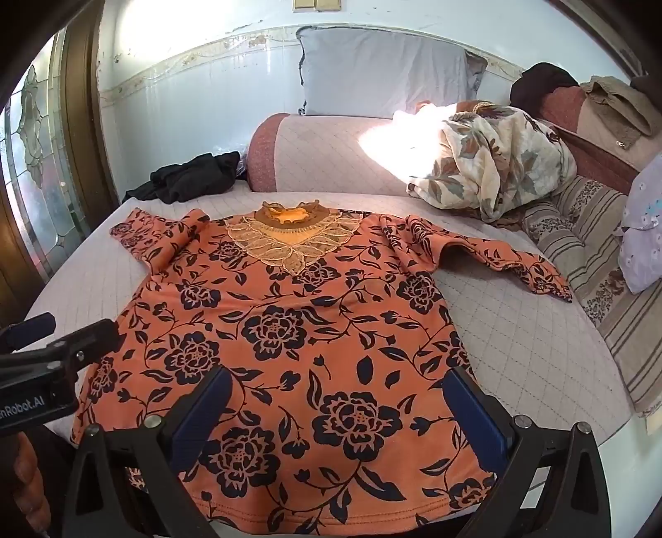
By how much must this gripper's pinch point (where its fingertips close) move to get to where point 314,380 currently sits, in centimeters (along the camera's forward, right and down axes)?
(11.4, -2.1, 5.2)

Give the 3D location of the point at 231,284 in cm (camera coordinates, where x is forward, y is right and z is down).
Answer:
(35.4, -15.2, -0.9)

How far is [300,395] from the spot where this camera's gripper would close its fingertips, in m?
0.125

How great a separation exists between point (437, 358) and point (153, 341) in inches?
13.74

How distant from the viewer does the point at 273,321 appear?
0.295 meters

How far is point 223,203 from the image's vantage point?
60.3cm

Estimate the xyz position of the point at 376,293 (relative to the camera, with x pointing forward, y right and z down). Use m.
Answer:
(0.345, 0.056, 0.004)

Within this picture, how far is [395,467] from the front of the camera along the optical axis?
0.584 ft

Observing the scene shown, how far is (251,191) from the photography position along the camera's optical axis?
0.685 metres

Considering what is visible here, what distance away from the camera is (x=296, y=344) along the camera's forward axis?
27.7 cm

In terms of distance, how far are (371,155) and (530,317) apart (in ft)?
1.874

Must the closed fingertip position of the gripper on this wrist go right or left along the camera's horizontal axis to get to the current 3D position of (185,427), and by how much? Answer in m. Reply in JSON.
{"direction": "left", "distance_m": 0.051}

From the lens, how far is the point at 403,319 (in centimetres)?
30.9

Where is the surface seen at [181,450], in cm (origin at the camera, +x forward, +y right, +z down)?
(6.0, -5.0, 5.2)

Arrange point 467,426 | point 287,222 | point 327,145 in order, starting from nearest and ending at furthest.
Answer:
1. point 467,426
2. point 287,222
3. point 327,145

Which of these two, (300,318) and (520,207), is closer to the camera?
(300,318)

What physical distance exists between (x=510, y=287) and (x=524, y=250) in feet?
0.591

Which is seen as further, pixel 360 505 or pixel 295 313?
pixel 295 313

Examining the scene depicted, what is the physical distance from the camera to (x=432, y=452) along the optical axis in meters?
0.185

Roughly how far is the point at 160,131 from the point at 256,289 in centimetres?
109.2

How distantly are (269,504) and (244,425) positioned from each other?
80 millimetres

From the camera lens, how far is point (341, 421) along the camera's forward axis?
0.694 ft

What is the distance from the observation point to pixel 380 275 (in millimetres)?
373

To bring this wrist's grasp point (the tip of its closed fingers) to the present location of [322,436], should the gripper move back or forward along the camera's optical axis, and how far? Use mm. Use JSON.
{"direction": "forward", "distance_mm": 71}

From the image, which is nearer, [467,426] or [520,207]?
[467,426]

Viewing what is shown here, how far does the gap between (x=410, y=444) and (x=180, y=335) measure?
0.284 meters

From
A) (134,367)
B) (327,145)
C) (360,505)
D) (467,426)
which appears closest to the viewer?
(467,426)
